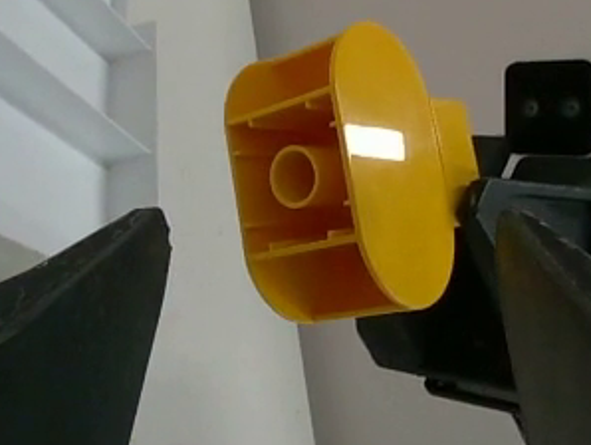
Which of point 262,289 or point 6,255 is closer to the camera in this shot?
point 262,289

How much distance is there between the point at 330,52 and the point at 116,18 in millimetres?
371

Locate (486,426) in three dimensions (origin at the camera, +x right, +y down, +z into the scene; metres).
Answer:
(0.196, 0.206, 0.798)

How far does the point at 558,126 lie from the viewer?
31.6 cm

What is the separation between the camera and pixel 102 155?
501 mm

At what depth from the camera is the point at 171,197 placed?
604 millimetres

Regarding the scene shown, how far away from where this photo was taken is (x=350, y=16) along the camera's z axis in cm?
91.0

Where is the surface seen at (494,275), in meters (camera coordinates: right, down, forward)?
(0.051, 0.013, 0.199)

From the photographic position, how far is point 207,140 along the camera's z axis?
69.8cm

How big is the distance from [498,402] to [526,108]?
0.435 ft

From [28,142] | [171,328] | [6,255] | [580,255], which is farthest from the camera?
[171,328]

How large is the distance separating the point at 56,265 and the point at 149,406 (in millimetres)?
419

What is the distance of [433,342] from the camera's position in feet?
0.849

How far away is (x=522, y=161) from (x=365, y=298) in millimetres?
157

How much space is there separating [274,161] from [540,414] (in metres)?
0.077

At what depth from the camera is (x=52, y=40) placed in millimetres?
477

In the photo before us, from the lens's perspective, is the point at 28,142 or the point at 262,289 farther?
the point at 28,142

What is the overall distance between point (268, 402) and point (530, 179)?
474mm

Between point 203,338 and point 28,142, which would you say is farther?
point 203,338

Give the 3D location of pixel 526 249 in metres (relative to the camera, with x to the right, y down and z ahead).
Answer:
(0.037, 0.004, 0.122)

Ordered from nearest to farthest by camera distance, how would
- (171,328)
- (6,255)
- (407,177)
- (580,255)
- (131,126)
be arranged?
1. (580,255)
2. (407,177)
3. (6,255)
4. (131,126)
5. (171,328)

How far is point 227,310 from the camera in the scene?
0.664 m

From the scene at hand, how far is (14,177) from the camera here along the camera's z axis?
42.2 cm
